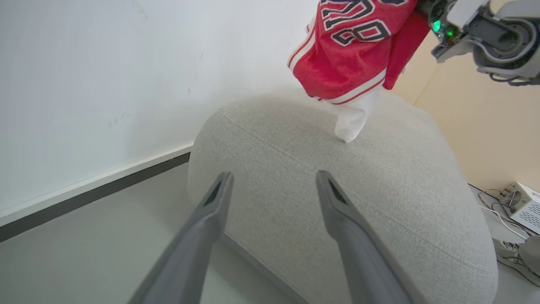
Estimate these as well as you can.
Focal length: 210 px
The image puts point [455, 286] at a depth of 0.246 metres.
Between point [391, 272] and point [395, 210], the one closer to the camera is point [391, 272].
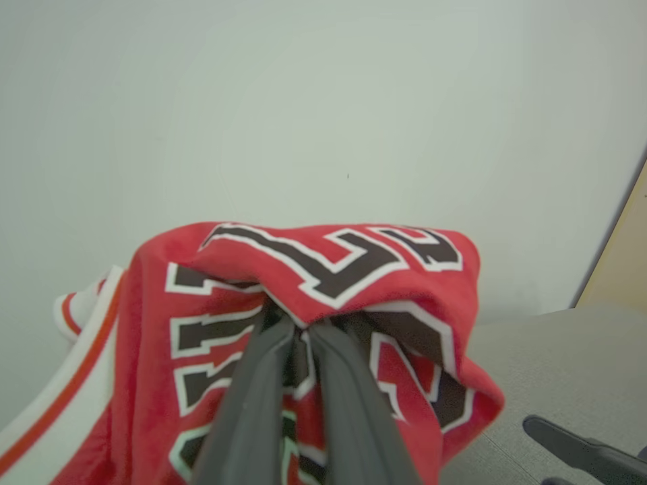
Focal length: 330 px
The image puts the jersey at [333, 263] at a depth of 0.086 metres.
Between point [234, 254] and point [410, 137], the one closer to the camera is point [234, 254].
